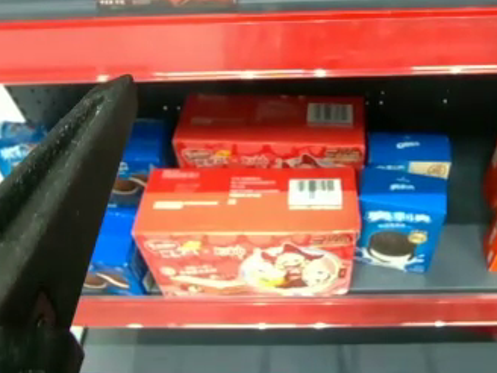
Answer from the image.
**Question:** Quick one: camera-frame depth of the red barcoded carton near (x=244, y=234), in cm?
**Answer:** Depth: 50.1 cm.

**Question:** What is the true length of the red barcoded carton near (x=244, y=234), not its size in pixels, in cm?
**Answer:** About 22.6 cm.

